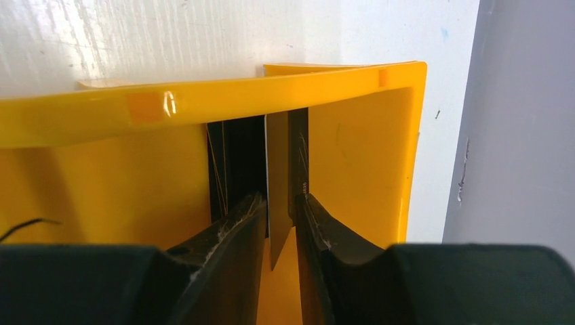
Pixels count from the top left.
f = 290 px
[request] What's the distance from my viewpoint to the spot at pixel x=306, y=214?
[reply] Roughly 106 mm
[request] Which is closer to where the photo was taken from, the spot at pixel x=60, y=72 or the spot at pixel x=473, y=272?
[reply] The spot at pixel x=473, y=272
[request] Is it the case that the spot at pixel x=452, y=74 lies farther from the camera than the spot at pixel x=150, y=108?
[reply] Yes
[request] Which one's nearer, the spot at pixel x=251, y=89 or the spot at pixel x=129, y=177?
[reply] The spot at pixel x=251, y=89
